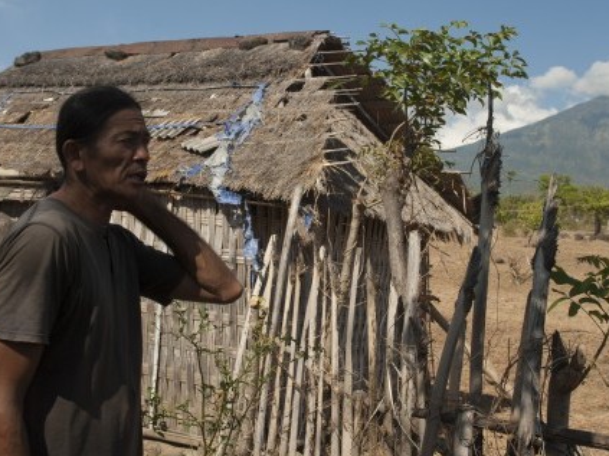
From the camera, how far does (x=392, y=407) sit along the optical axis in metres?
3.51

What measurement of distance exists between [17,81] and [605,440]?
9.04 meters

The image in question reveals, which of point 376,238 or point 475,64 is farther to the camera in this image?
point 376,238

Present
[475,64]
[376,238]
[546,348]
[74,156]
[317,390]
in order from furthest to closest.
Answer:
[376,238], [317,390], [475,64], [546,348], [74,156]

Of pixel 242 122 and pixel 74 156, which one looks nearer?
pixel 74 156

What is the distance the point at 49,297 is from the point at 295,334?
3.15 meters

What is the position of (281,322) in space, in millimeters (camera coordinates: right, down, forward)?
(-138, 573, 4884)

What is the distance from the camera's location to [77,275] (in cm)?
187

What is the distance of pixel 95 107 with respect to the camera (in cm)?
206

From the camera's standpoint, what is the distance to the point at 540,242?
2.84 m

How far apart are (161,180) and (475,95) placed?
11.4 feet

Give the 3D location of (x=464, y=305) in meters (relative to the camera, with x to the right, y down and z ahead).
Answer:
(0.64, 0.31, 3.17)

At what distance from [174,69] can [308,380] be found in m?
5.46

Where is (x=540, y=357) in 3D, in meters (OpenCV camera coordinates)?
(0.86, 0.47, 2.91)

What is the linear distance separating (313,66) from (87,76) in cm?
325

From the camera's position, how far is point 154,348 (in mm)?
6705

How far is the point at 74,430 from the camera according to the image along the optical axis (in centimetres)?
189

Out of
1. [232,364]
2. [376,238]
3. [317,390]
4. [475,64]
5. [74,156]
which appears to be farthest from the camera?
[376,238]

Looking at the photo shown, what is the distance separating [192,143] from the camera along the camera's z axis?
6.97 m

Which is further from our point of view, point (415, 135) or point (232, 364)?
point (232, 364)

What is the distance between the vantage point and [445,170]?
4.48 metres

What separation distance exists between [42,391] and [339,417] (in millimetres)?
2481

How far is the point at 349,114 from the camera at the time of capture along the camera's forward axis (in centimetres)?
719
